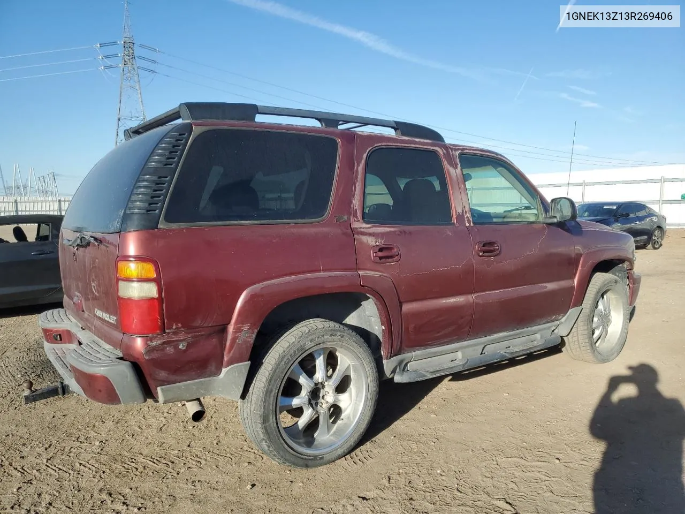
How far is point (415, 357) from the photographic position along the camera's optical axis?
343 centimetres

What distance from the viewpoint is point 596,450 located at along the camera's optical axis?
317 centimetres

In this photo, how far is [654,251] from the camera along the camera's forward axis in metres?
15.9

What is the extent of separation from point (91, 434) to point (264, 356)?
5.18ft

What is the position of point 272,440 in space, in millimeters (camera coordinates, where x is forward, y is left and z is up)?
(2781, 390, -1028)

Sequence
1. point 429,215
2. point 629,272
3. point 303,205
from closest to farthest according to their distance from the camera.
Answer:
point 303,205, point 429,215, point 629,272

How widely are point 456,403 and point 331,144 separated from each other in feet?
7.40

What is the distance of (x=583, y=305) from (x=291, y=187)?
10.2 feet

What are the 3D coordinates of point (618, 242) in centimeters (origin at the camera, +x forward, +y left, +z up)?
(488, -271, 14)

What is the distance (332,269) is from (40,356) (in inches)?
146

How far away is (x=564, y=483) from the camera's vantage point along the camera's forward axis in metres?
2.79

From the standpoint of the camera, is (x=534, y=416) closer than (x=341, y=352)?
No

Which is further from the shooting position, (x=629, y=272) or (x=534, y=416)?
(x=629, y=272)

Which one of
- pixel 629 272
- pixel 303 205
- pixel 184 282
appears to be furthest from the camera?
pixel 629 272

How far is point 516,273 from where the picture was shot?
386cm

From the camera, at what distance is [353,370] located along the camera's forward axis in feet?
10.3

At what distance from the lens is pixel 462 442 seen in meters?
3.30

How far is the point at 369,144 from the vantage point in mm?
3357

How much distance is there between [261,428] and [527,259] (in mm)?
2439

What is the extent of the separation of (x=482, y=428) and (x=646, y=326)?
151 inches

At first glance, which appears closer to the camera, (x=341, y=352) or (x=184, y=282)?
(x=184, y=282)

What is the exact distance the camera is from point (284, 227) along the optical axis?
285 cm

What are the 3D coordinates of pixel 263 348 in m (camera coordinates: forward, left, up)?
(2.87, 0.46, -0.53)
